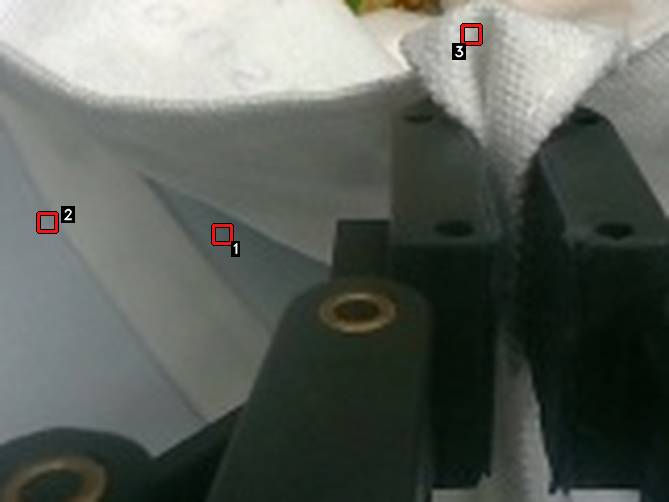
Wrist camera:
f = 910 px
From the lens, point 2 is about 23.6 cm away.
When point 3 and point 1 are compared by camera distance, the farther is point 1.
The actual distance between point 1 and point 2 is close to 4.3 cm.
